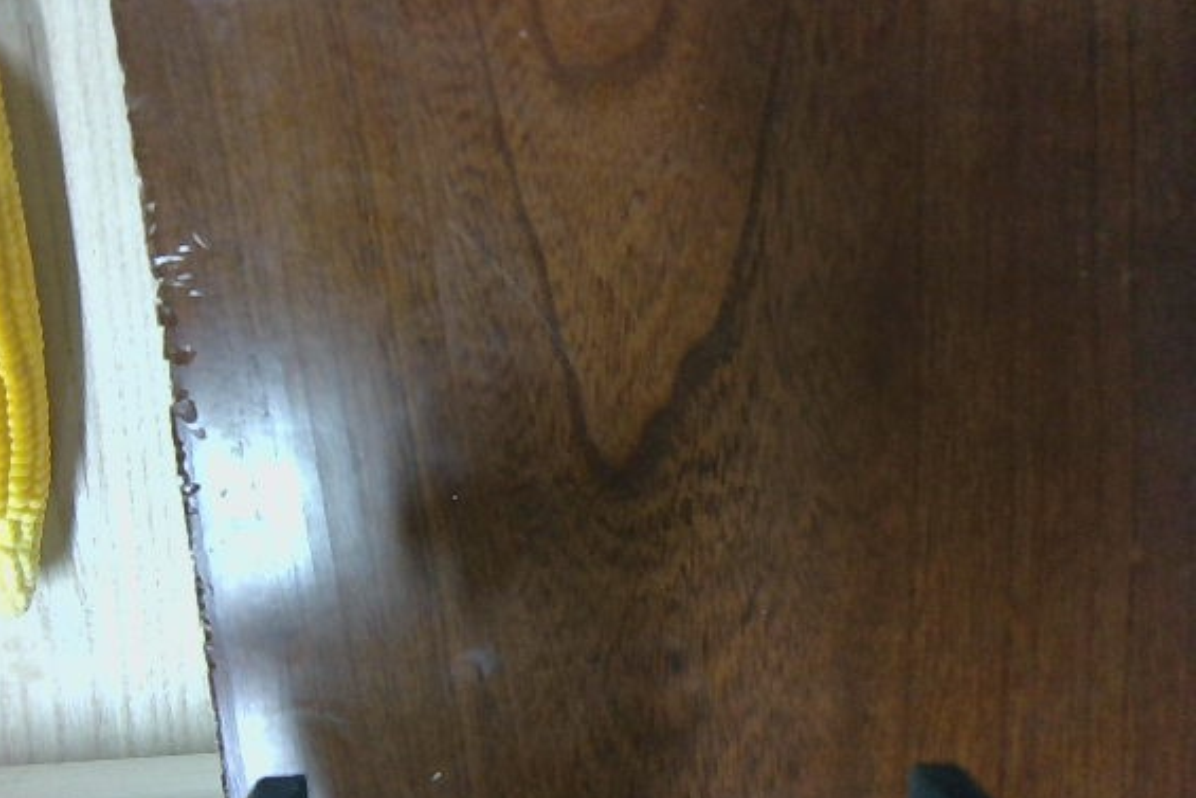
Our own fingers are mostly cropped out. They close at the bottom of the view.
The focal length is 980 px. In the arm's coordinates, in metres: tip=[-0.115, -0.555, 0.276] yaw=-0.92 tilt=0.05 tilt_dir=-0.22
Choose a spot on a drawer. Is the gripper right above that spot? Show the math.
Drawer: at (92, 648)
Where the gripper would land: (569, 662)
Offset right in the picture ≈ -0.145 m
Offset up in the picture ≈ -0.018 m
Picture right, in the arm's axes = (cos(yaw), sin(yaw)) = (cos(-0.92), sin(-0.92)) = (0.606, -0.796)
Picture up, in the arm's axes = (-sin(yaw), cos(yaw)) = (0.796, 0.606)
Move = offset right · picture right + offset up · picture up = -0.145 · (0.606, -0.796) + (-0.018) · (0.796, 0.606) = (-0.102, 0.105) m
Target = tip + move = (-0.115, -0.555) + (-0.102, 0.105) = (-0.217, -0.450) m
Distance to move = √((-0.102)² + 0.105²) = 0.146 m
Lined up (within 0.02 m)? 0.146 ≥ 0.02, so no
